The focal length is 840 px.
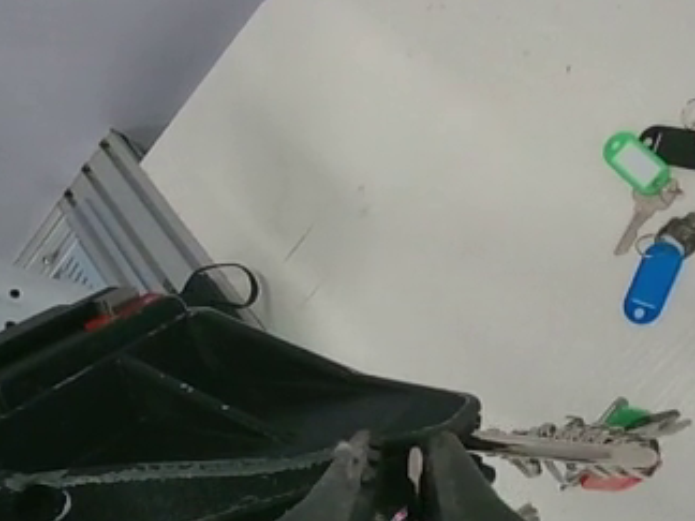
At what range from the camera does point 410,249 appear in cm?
56.5

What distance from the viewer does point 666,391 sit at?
0.437 m

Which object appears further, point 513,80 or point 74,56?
point 74,56

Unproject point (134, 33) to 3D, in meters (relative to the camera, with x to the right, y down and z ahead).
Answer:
(-0.184, -0.196, 0.766)

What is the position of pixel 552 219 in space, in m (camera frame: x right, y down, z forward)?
(0.126, -0.025, 0.511)

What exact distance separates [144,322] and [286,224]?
17.46 inches

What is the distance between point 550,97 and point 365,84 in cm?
15.3

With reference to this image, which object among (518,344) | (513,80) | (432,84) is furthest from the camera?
(432,84)

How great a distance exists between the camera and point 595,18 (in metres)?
0.540

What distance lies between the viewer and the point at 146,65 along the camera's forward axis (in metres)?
0.791

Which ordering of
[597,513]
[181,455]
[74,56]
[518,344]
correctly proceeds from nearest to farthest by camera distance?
[181,455] < [597,513] < [518,344] < [74,56]

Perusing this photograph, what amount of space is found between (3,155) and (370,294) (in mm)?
388

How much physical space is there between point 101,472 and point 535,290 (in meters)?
0.384

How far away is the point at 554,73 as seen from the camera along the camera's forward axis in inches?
21.43

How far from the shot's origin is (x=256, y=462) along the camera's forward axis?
0.156m

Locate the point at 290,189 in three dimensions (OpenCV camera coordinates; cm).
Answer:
(-4.2, -5.2, 64.9)

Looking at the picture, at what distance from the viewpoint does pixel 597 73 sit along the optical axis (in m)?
0.526

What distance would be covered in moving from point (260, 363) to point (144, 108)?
0.664m

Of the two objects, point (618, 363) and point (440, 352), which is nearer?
point (618, 363)

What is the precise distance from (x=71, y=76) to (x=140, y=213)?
133 millimetres

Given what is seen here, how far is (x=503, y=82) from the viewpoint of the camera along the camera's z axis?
566 millimetres

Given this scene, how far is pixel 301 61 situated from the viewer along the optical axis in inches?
27.02

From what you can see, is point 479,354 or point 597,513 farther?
point 479,354
